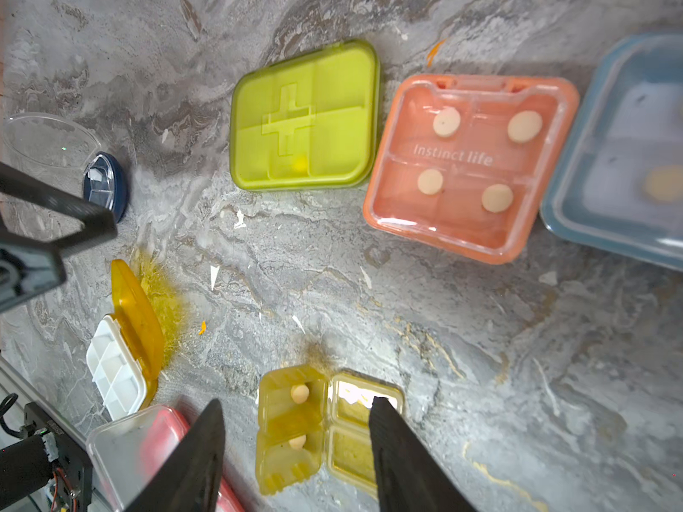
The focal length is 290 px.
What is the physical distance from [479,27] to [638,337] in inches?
5.55

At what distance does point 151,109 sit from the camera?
248mm

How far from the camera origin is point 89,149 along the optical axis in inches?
11.66

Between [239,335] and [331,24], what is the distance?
8.09 inches

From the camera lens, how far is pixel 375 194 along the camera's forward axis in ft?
0.49

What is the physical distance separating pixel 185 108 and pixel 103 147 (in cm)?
14.4

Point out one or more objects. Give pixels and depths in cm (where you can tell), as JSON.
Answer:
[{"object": "round dark blue plastic pillbox", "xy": [105, 186], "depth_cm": 25.2}, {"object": "light blue plastic pillbox", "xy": [643, 149]}, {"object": "small olive plastic pillbox", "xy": [328, 431], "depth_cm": 17.6}, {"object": "orange square plastic pillbox", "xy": [470, 169], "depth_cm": 13.3}]

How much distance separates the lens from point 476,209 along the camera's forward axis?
13.3 cm

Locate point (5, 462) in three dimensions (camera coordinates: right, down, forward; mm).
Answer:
(-393, 228, 283)

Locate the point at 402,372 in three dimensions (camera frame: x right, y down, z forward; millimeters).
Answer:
(32, 59, 164)

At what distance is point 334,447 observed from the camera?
17.6 cm

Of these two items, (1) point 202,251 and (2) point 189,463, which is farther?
(1) point 202,251

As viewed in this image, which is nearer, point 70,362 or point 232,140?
point 232,140

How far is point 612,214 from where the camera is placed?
12.9 centimetres

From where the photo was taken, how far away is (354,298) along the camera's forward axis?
0.571 ft

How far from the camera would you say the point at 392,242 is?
0.540 ft

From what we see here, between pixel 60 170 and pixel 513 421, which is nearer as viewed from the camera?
pixel 513 421

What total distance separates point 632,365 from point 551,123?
94mm
